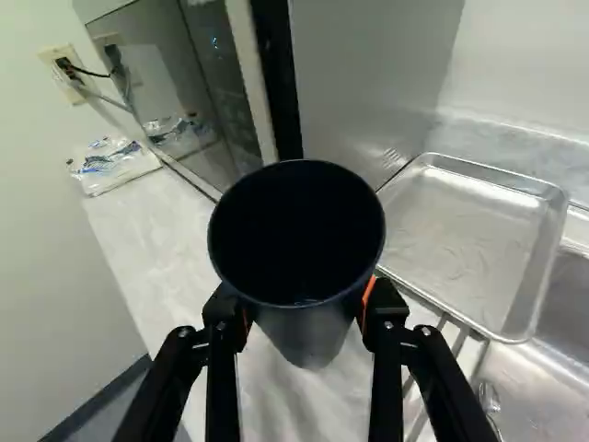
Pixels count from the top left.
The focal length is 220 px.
does the dark cup located at (303, 336) exceed 2 in in distance from the camera

Yes.

I'm checking: the bench located at (157, 239) further than 20 in from the camera?

No.

How much further from the camera does the plastic bag located at (115, 165) appear to be than the tray located at (469, 239), in inches?

Approximately 7.8 in.

Judging from the image, how far is the plastic bag located at (115, 165) from the bench located at (157, 239), in inches?

Approximately 11.2 in.

How far away does point (336, 102) sit from the point where this was shot, in inches?

Approximately 8.0 in.

Depth of the microwave located at (185, 83) from the viewer, in inches?

Approximately 9.0 in.

Give me the direct distance from the dark cup located at (303, 336) to the microwave located at (185, 83). Give it in inches.

Approximately 10.6 in.

